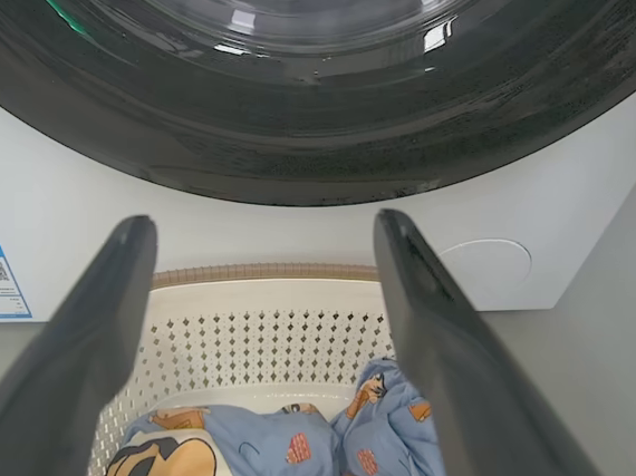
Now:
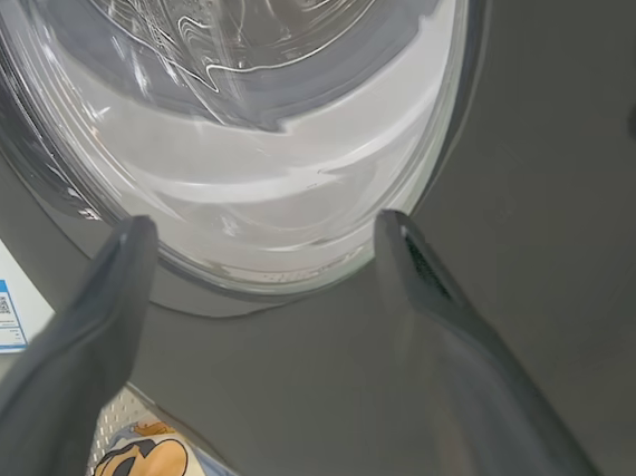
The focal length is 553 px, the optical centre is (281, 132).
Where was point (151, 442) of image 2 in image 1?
[172, 440]
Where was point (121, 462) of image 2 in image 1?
[137, 462]
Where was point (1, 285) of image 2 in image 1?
out of view
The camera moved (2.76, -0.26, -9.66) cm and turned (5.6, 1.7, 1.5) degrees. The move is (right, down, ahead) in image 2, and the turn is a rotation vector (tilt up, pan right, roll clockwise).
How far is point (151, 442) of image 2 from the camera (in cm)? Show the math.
Same point in image 1: (172, 440)
Lens distortion: small
Without the rotation = (172, 440) rotated by (-5.6, -1.7, -1.5) degrees = (157, 521)
Parallax in y = 521 - 442 = 79 px
Pixels from centre = 521 - 132 = 389 px
Depth = (focal length · move down - pixels from centre · move ahead) / parallax = (553 · (-0.26) - 389 · (-9.66)) / 79 = (-143.78 - (-3757.74)) / 79 = 3613.96 / 79 = 45.7 cm
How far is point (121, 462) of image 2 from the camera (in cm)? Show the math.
Same point in image 1: (137, 462)
Lens distortion: small
Without the rotation = (137, 462) rotated by (-5.6, -1.7, -1.5) degrees = (119, 548)
Parallax in y = 548 - 462 = 86 px
Pixels from centre = 548 - 132 = 416 px
Depth = (focal length · move down - pixels from centre · move ahead) / parallax = (553 · (-0.26) - 416 · (-9.66)) / 86 = (-143.78 - (-4018.56)) / 86 = 3874.78 / 86 = 45.1 cm
